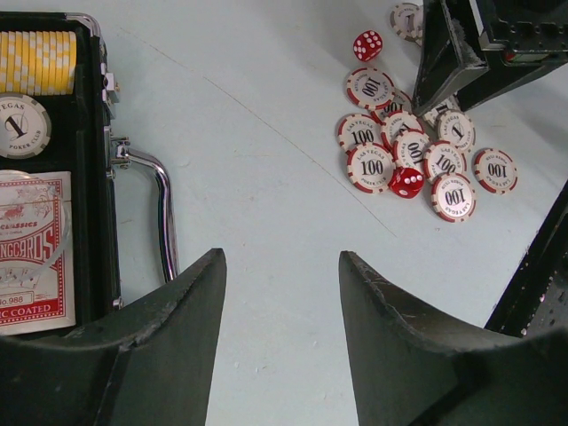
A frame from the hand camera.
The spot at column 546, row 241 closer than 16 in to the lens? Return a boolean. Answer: True
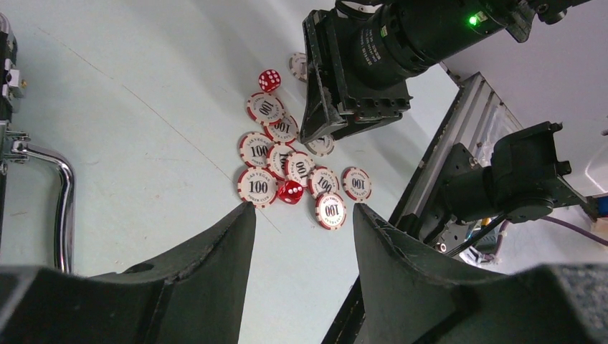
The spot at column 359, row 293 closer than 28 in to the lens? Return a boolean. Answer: True
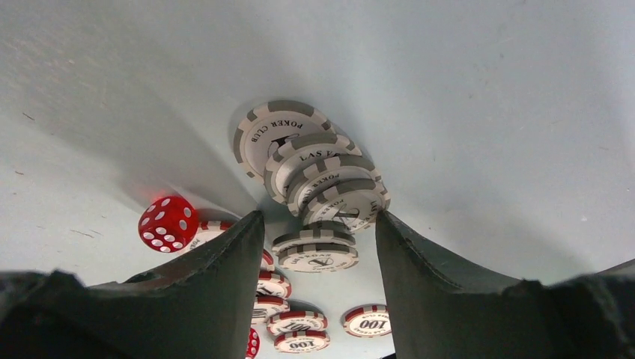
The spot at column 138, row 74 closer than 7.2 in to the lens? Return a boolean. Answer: True
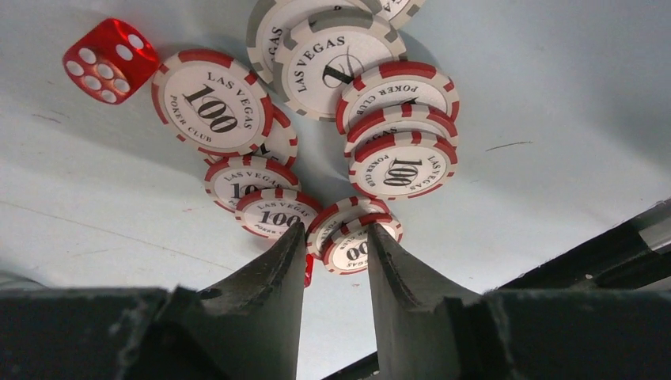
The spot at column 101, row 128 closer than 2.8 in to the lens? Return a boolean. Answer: False
